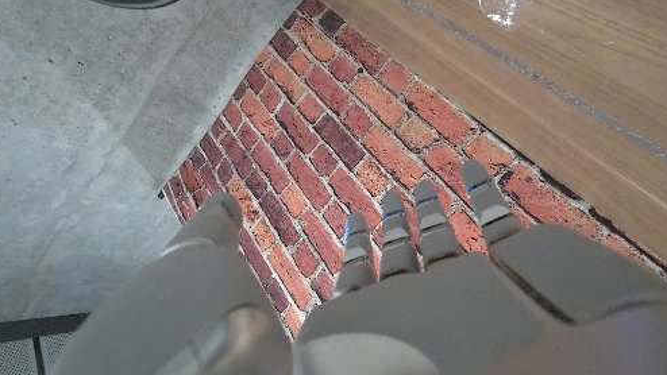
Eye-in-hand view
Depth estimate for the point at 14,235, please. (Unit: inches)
39.4 in.
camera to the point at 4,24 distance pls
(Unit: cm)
The depth is 72.8 cm.
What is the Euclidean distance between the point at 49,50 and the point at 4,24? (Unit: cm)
That's roughly 7.7 cm.
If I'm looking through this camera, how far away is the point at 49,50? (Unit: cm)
Depth: 79.5 cm.
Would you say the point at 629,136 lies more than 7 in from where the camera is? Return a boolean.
true
